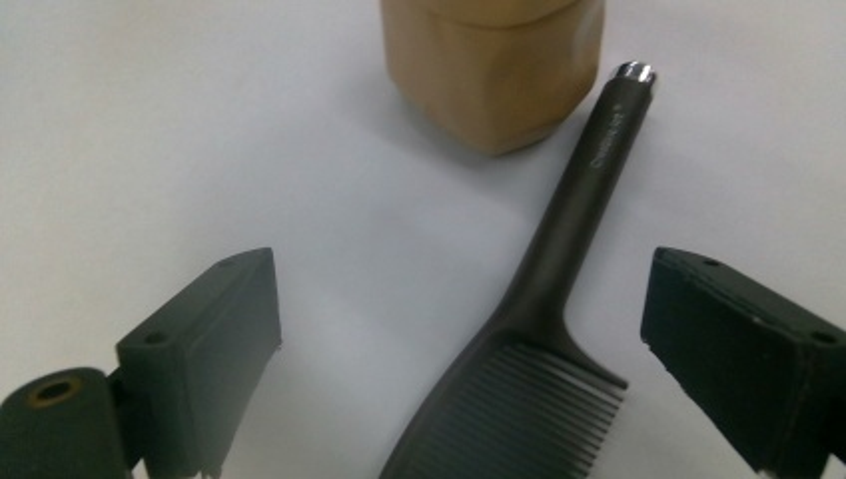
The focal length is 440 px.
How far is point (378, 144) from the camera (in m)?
0.183
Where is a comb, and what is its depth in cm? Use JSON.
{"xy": [559, 260], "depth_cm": 14.2}
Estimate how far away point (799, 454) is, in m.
0.065
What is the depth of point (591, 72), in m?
0.158
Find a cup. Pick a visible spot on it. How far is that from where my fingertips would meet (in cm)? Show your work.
Where the fingertips would meet: at (456, 264), depth ≈ 11.2 cm
Cup: at (493, 64), depth ≈ 13.4 cm
Forward = object depth - fingertip depth = 13.4 - 11.2 = 2.2 cm
Right of the fingertips ≈ 1.3 cm
Down from the fingertips ≈ -6.0 cm
Distance = sqrt(forward^2 + right^2 + down^2) = sqrt(2.2^2 + 1.3^2 + (-6.0)^2) = 6.5 cm
